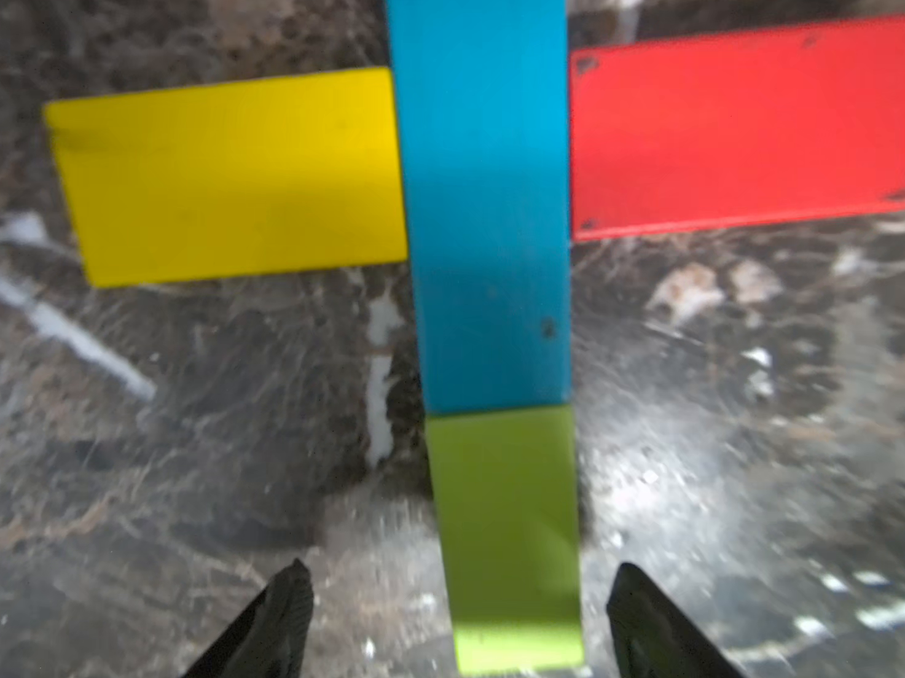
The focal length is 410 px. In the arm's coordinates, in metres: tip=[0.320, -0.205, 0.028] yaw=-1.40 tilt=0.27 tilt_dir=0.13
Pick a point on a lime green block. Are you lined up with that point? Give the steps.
Lime green block: pixel (504, 532)
Going straight down, the gripper lands at: (452, 582)
Error right in the picture ≈ 0.012 m
Error up in the picture ≈ 0.014 m
Picture right, in the arm's axes = (cos(yaw), sin(yaw)) = (cos(-1.40), sin(-1.40)) = (0.170, -0.985)
Picture up, in the arm's axes = (-sin(yaw), cos(yaw)) = (0.985, 0.170)
Move = error right × picture right + error up × picture up = 0.012 × (0.170, -0.985) + 0.014 × (0.985, 0.170) = (0.016, -0.009) m
New position = tip + move = (0.320, -0.205) + (0.016, -0.009) = (0.336, -0.214) m
Distance to move = √(0.016² + (-0.009)²) = 0.018 m
Lined up (within 0.02 m)? 0.018 < 0.02, so yes
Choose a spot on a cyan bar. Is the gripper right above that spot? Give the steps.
Cyan bar: pixel (480, 202)
Going straight down, the gripper lands at: (452, 582)
Error right in the picture ≈ 0.005 m
Error up in the picture ≈ 0.077 m
Picture right, in the arm's axes = (cos(yaw), sin(yaw)) = (cos(-1.40), sin(-1.40)) = (0.170, -0.985)
Picture up, in the arm's axes = (-sin(yaw), cos(yaw)) = (0.985, 0.170)
Move = error right × picture right + error up × picture up = 0.005 × (0.170, -0.985) + 0.077 × (0.985, 0.170) = (0.077, 0.008) m
New position = tip + move = (0.320, -0.205) + (0.077, 0.008) = (0.397, -0.197) m
Distance to move = √(0.077² + 0.008²) = 0.077 m
Lined up (within 0.02 m)? 0.077 ≥ 0.02, so no
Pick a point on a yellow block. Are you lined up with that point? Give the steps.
Yellow block: pixel (230, 175)
Going straight down, the gripper lands at: (452, 582)
Error right in the picture ≈ -0.039 m
Error up in the picture ≈ 0.082 m
Picture right, in the arm's axes = (cos(yaw), sin(yaw)) = (cos(-1.40), sin(-1.40)) = (0.170, -0.985)
Picture up, in the arm's axes = (-sin(yaw), cos(yaw)) = (0.985, 0.170)
Move = error right × picture right + error up × picture up = -0.039 × (0.170, -0.985) + 0.082 × (0.985, 0.170) = (0.074, 0.052) m
New position = tip + move = (0.320, -0.205) + (0.074, 0.052) = (0.394, -0.153) m
Distance to move = √(0.074² + 0.052²) = 0.090 m
Lined up (within 0.02 m)? 0.090 ≥ 0.02, so no
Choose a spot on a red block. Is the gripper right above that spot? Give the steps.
Red block: pixel (748, 126)
Going straight down, the gripper lands at: (452, 582)
Error right in the picture ≈ 0.051 m
Error up in the picture ≈ 0.089 m
Picture right, in the arm's axes = (cos(yaw), sin(yaw)) = (cos(-1.40), sin(-1.40)) = (0.170, -0.985)
Picture up, in the arm's axes = (-sin(yaw), cos(yaw)) = (0.985, 0.170)
Move = error right × picture right + error up × picture up = 0.051 × (0.170, -0.985) + 0.089 × (0.985, 0.170) = (0.096, -0.035) m
New position = tip + move = (0.320, -0.205) + (0.096, -0.035) = (0.416, -0.240) m
Distance to move = √(0.096² + (-0.035)²) = 0.102 m
Lined up (within 0.02 m)? 0.102 ≥ 0.02, so no
